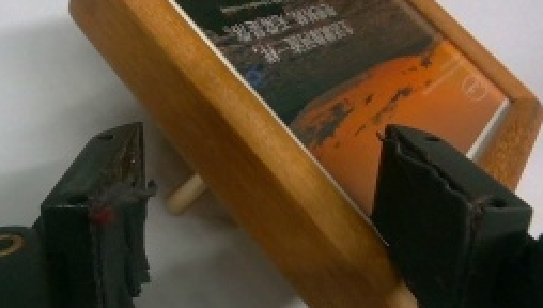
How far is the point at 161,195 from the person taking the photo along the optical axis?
0.493 feet

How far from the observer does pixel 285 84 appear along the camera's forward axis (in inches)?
5.04

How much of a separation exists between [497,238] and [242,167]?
0.167 ft

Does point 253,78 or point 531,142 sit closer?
point 253,78

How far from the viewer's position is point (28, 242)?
2.53 inches

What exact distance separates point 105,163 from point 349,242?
0.049m

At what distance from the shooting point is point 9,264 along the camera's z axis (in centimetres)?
6.0

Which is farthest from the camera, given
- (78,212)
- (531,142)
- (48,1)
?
(531,142)

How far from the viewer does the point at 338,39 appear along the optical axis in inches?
6.28

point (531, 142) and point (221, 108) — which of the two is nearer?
point (221, 108)

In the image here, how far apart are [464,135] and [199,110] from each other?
0.352ft

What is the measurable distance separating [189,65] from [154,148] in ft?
0.201

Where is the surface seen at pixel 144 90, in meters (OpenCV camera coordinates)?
(-0.030, -0.015, 0.106)

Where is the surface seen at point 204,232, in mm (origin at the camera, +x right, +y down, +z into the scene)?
(-22, 25, 150)

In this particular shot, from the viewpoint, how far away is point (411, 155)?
9.0cm

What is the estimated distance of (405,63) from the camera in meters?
0.177

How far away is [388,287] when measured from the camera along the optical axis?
0.087 meters

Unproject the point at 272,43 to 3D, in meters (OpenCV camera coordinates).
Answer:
(0.000, -0.032, 0.136)

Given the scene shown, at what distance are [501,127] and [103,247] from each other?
0.166m

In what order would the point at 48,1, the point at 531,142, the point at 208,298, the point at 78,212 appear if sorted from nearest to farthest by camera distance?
the point at 78,212
the point at 208,298
the point at 48,1
the point at 531,142

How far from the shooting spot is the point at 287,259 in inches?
4.14

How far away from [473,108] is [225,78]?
0.394 feet
